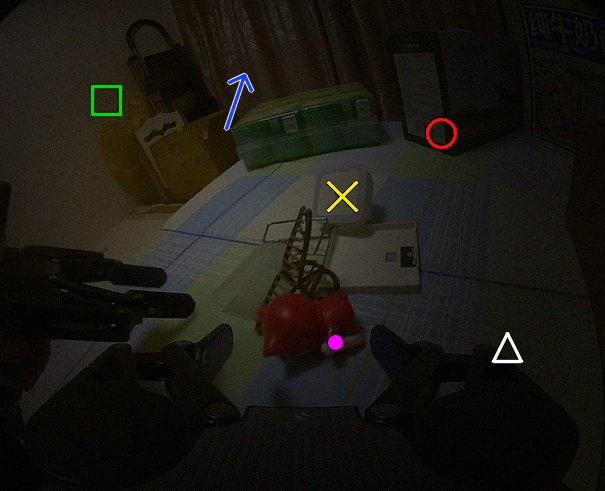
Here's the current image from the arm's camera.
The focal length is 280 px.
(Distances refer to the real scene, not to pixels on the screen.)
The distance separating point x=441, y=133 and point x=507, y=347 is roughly 13.6 in.
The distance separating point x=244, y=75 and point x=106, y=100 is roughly 34.0 in.
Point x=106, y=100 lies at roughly 45.8 in from the camera.
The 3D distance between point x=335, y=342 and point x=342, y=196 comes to 6.3 in.
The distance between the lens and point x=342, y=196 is 11.3 in.
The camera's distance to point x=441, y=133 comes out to 14.6 in.
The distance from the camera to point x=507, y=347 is 6.1 in.
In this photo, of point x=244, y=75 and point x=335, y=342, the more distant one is point x=244, y=75.
